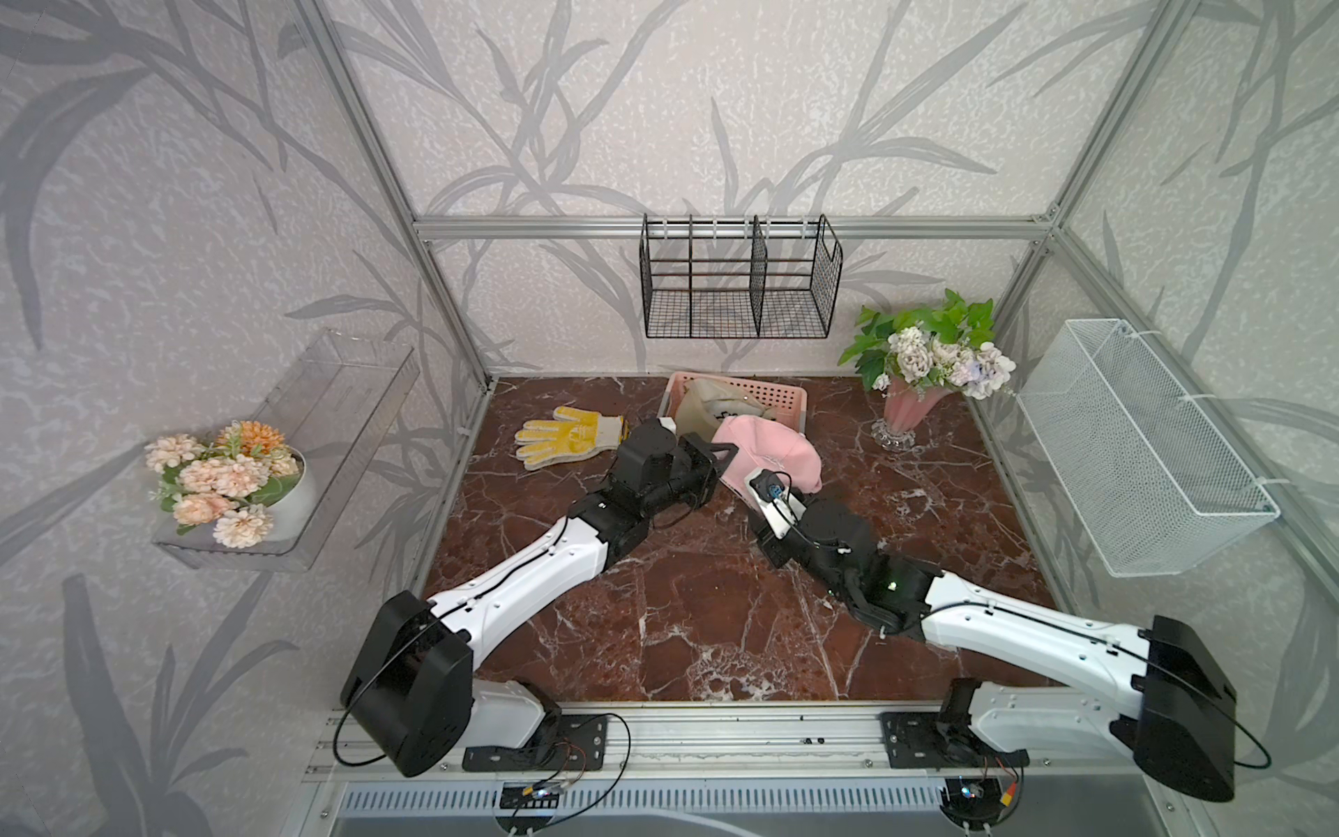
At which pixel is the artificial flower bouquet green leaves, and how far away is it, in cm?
(916, 349), 85.5 cm
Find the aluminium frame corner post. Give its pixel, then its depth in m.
(1019, 289), 1.057 m
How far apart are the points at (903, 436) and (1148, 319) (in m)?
0.44
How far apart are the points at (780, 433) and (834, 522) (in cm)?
33.7
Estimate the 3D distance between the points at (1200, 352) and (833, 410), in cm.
61.5
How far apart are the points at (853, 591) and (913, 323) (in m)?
0.52
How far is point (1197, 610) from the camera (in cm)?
70.7
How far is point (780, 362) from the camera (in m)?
1.25
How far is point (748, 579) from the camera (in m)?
0.91
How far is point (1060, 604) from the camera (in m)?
0.91
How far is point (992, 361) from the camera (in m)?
0.85
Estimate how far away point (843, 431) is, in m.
1.13
